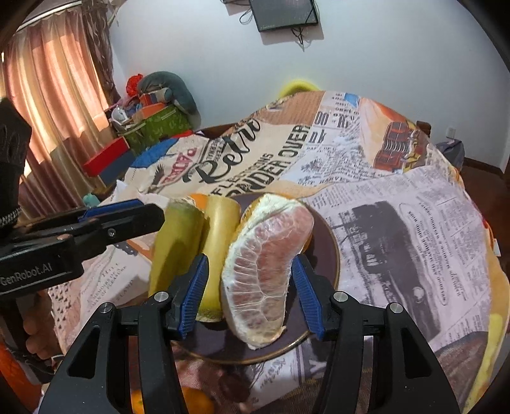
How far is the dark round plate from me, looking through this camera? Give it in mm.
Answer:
135 mm
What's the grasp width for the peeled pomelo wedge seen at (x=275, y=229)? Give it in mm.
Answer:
47 mm
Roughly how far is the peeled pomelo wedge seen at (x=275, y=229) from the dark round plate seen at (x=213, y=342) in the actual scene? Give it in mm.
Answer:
108 mm
